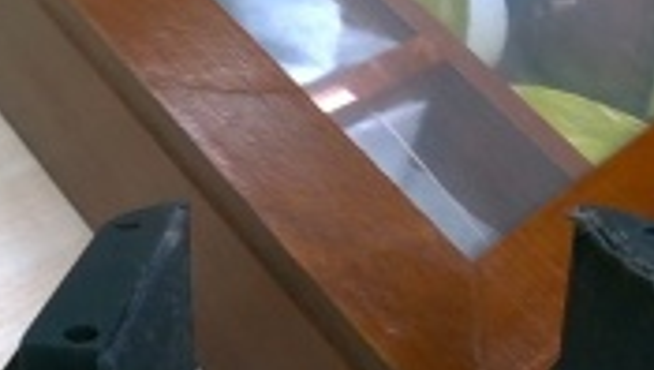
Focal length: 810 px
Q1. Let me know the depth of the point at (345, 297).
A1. roughly 119mm

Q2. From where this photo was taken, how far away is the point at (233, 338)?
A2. roughly 150mm

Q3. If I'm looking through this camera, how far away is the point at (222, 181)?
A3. roughly 128mm

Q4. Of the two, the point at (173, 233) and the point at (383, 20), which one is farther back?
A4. the point at (383, 20)

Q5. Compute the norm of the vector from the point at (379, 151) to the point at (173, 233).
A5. roughly 62mm

